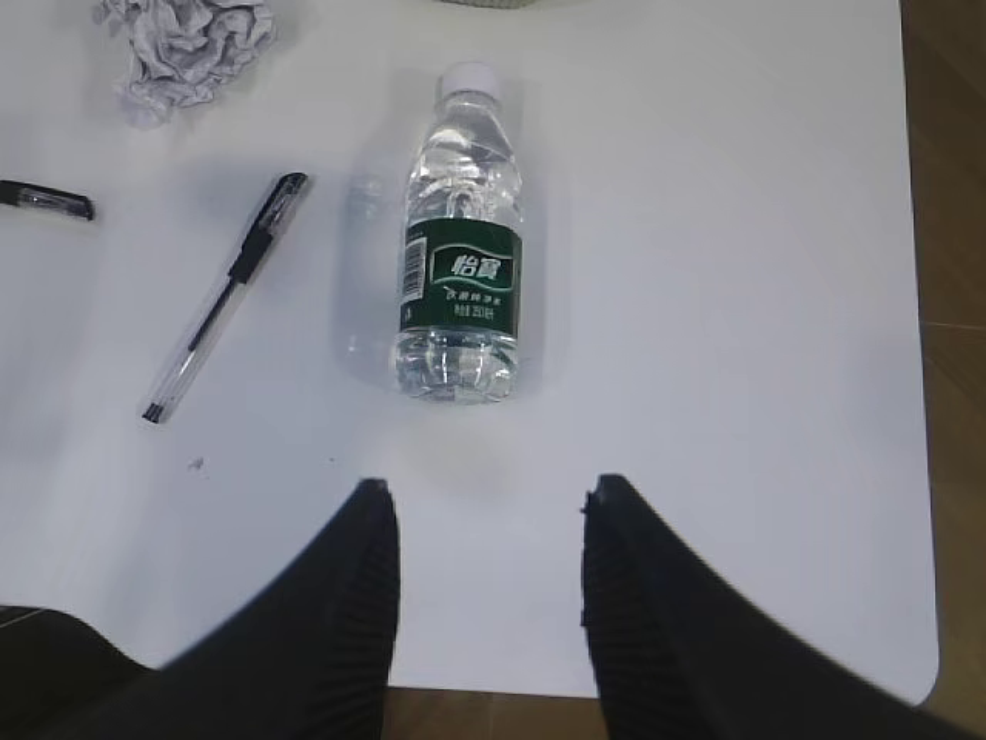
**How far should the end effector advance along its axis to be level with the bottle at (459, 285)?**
9.2 in

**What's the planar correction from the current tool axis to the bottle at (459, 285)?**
0.4 in to the left; 2.0 in down

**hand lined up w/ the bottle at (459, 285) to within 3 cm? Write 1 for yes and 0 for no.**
0

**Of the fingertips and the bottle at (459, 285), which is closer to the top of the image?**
the bottle at (459, 285)

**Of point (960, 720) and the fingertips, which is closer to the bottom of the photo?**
point (960, 720)

